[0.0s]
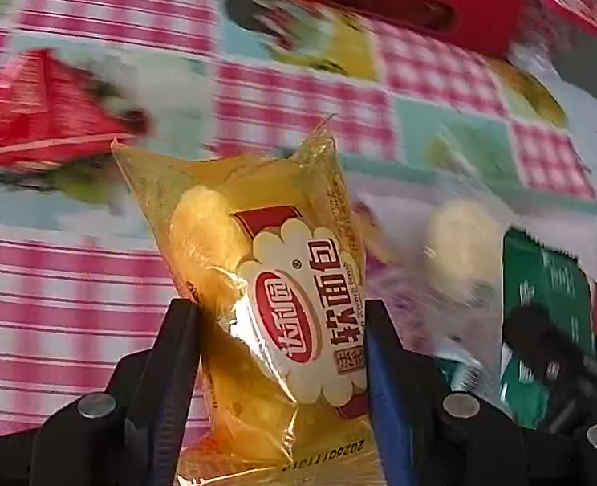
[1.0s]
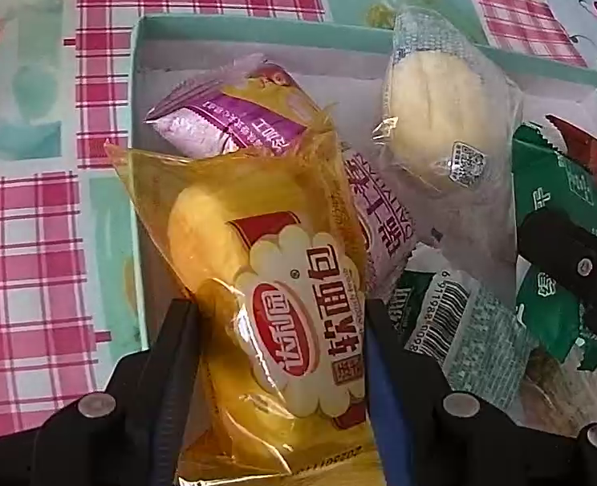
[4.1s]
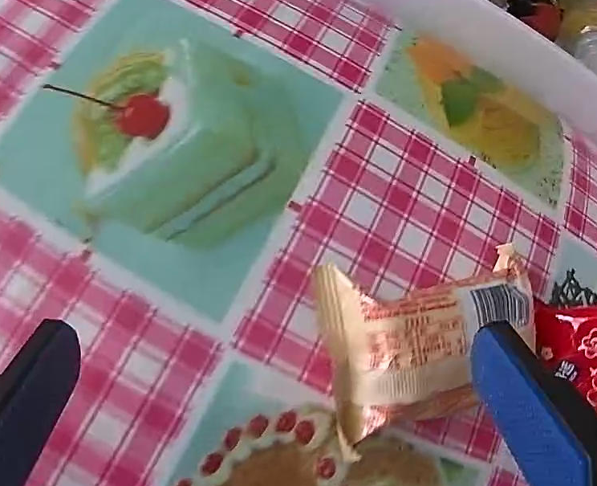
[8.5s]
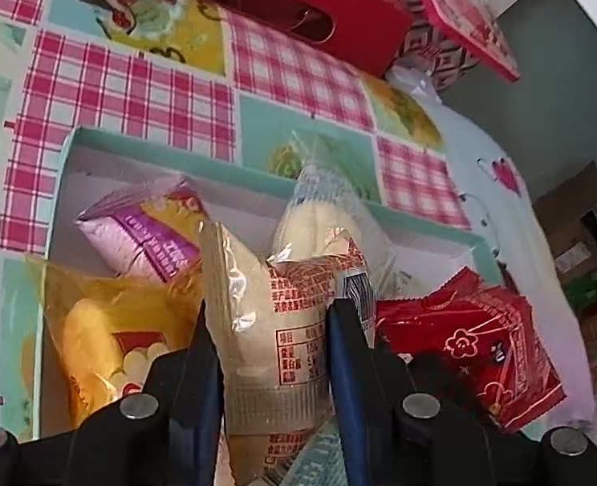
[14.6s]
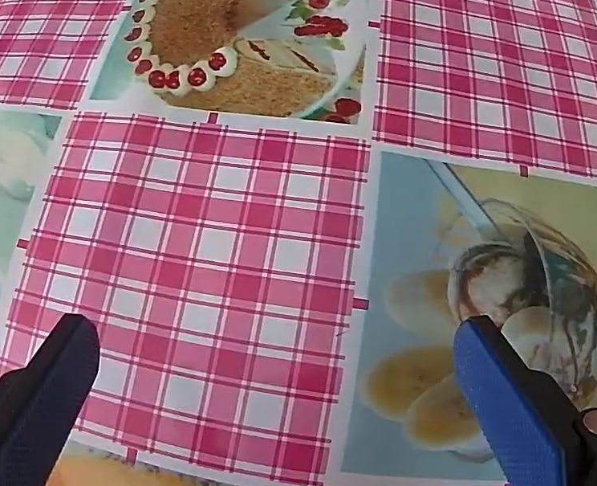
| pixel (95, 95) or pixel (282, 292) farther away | pixel (95, 95) |
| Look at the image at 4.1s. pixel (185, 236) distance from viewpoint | 17.8 centimetres |
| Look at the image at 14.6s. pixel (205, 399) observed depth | 15.0 centimetres |
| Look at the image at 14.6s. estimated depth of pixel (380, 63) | 18.9 centimetres |
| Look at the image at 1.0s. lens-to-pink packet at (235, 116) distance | 14.3 centimetres |
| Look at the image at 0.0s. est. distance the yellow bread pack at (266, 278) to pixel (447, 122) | 27.6 centimetres |
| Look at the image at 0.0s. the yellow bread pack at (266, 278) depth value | 10.0 centimetres |
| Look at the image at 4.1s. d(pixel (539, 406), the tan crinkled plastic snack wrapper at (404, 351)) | 6.5 centimetres |
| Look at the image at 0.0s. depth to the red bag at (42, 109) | 17.4 centimetres |
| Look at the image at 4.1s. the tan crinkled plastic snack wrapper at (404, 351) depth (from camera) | 14.7 centimetres |
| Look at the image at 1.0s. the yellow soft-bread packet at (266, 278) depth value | 10.0 centimetres |
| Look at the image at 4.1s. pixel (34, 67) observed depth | 17.5 centimetres |
